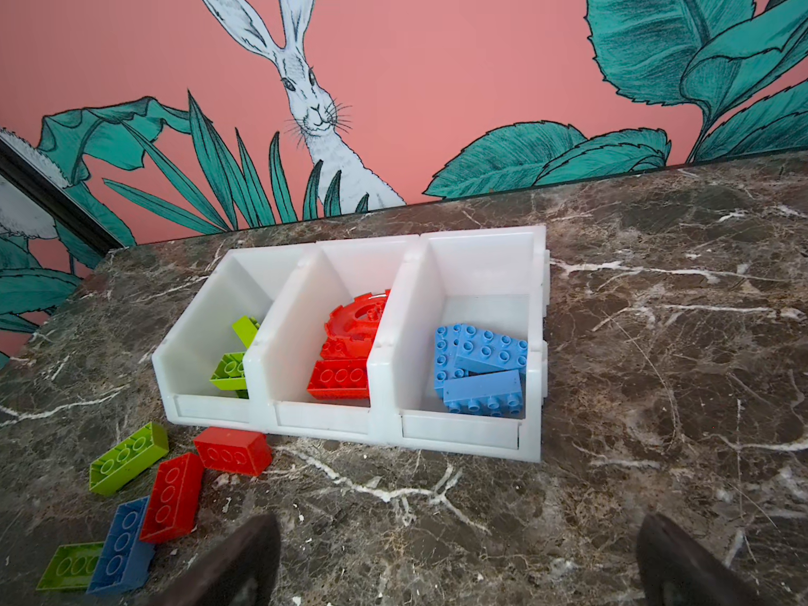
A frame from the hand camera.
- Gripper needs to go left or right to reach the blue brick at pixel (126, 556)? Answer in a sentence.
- To reach the blue brick at pixel (126, 556), the hand has to go left.
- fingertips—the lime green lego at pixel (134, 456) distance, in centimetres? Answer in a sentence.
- The lime green lego at pixel (134, 456) is located 42.2 centimetres from the end effector's fingertips.
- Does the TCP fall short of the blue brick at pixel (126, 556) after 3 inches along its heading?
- yes
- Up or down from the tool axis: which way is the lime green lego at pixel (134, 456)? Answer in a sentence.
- In the gripper's frame, the vertical direction toward the lime green lego at pixel (134, 456) is down.
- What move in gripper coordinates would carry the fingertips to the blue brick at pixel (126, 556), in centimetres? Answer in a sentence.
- In the end effector's own frame, reaching the blue brick at pixel (126, 556) takes a move of 27.0 centimetres left, 20.3 centimetres down and 12.7 centimetres forward.
